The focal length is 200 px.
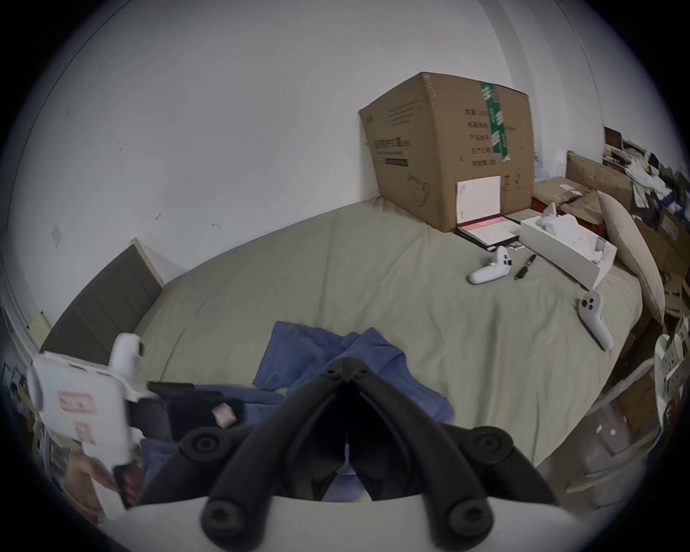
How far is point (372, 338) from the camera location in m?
0.335

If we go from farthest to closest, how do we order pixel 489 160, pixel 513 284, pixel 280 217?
pixel 280 217
pixel 489 160
pixel 513 284

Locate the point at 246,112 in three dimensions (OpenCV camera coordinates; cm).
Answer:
(-47.7, -79.2, 70.2)

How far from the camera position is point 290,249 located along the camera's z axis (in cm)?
76.6

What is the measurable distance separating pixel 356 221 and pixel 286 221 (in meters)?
0.421

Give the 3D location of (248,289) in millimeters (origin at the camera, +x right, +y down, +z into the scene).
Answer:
(-309, 41, 612)

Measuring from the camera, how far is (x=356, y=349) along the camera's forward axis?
318 millimetres

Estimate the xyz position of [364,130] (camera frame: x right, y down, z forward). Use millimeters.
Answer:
(100, -756, 883)

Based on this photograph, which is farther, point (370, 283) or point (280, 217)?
point (280, 217)

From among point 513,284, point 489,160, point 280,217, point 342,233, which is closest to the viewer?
point 513,284

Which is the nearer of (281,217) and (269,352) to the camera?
(269,352)

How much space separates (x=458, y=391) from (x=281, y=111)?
3.897 ft

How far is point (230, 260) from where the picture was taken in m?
0.878

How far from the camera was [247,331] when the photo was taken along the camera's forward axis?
449 mm

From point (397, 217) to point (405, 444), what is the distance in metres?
0.789

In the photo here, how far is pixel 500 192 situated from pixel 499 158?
122mm

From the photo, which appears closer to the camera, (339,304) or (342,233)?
(339,304)

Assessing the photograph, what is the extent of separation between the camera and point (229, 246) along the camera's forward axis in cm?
102.9

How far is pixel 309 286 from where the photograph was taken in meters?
0.536

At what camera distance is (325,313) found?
43.6 cm

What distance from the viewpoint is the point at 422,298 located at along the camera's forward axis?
1.309 feet

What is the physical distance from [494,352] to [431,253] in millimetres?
317

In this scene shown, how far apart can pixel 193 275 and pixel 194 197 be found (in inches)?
16.47
